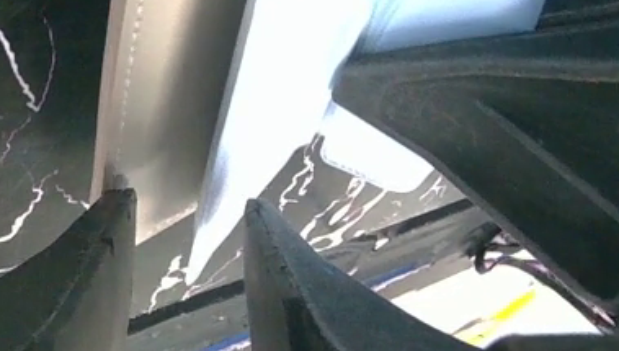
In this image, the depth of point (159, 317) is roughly 12 inches.
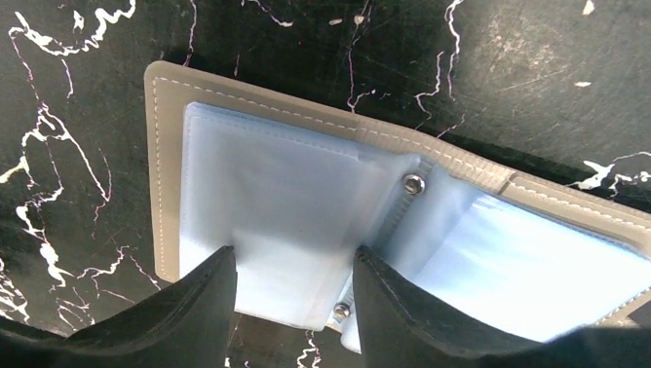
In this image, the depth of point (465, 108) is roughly 4 inches.
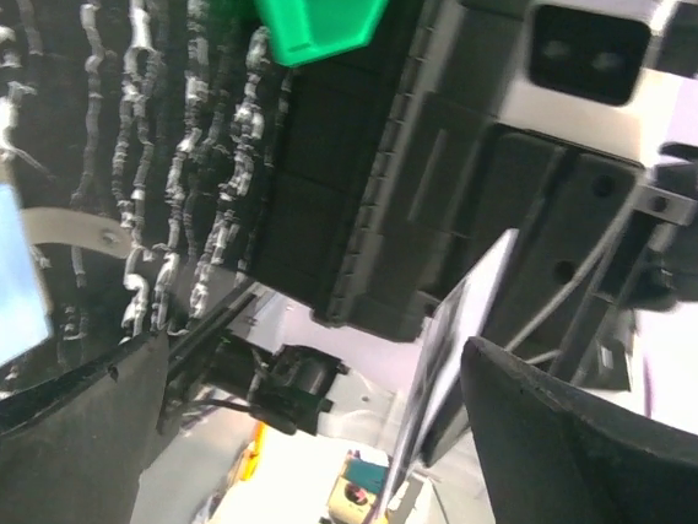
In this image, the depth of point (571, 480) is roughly 3 inches.
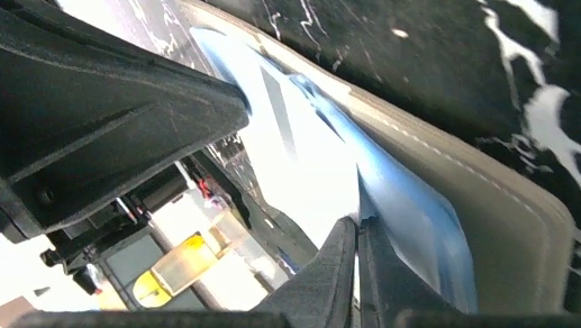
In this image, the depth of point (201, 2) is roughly 7 inches.
